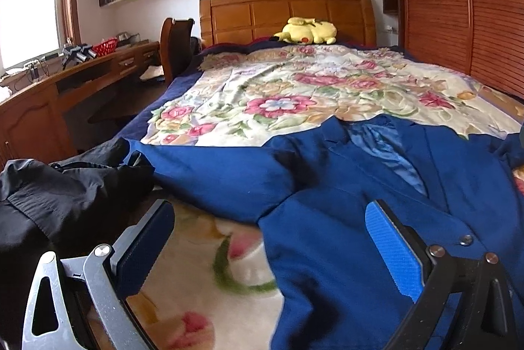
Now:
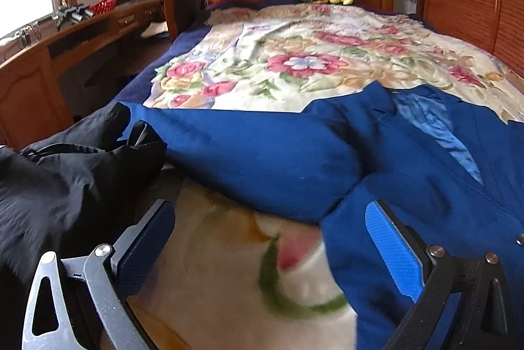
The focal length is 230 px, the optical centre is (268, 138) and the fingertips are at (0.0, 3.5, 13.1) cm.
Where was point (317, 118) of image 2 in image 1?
[269, 150]
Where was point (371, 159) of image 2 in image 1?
[310, 179]
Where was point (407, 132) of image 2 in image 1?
[353, 156]
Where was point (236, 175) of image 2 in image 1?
[203, 191]
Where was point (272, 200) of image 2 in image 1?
[225, 207]
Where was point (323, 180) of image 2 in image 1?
[263, 193]
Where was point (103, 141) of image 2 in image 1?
[110, 163]
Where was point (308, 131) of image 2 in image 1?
[258, 160]
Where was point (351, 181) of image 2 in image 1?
[285, 194]
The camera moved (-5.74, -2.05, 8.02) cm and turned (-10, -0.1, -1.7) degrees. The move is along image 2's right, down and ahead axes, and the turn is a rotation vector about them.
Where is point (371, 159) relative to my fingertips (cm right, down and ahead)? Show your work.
Same point in image 1: (310, 179)
Lens distortion: too large to triangulate
Depth: about 24.8 cm
Right of the camera: about 11.9 cm
Down from the camera: about 2.4 cm
Offset = (right, down, depth) - fingertips = (11.9, 2.4, 24.8) - (0.0, 3.5, 13.1) = (11.9, -1.1, 11.7) cm
Between the fingers? no
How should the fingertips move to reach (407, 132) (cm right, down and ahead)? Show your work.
Same point in image 1: (353, 156)
Lens distortion: too large to triangulate
Depth: about 29.5 cm
Right of the camera: about 20.5 cm
Down from the camera: about -1.0 cm
Offset = (right, down, depth) - fingertips = (20.5, -1.0, 29.5) - (0.0, 3.5, 13.1) = (20.5, -4.5, 16.4) cm
Between the fingers? no
